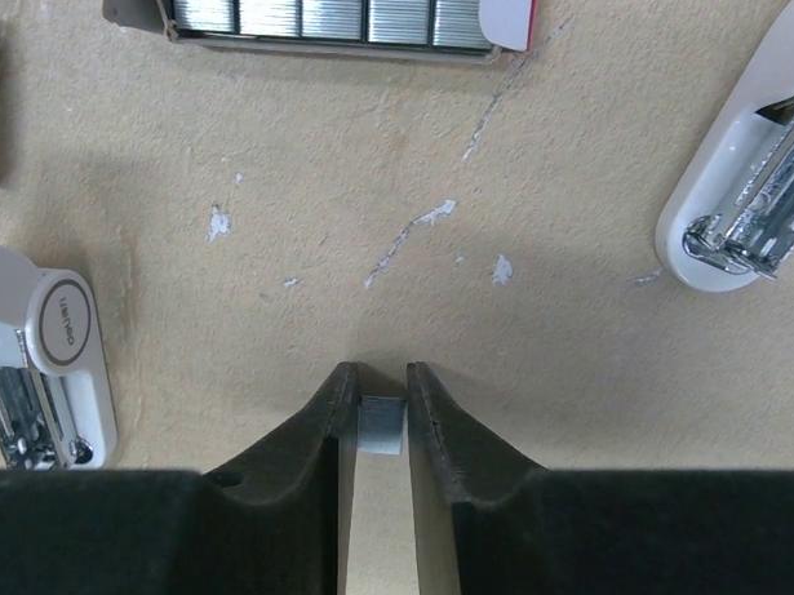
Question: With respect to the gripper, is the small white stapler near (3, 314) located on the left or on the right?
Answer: Left.

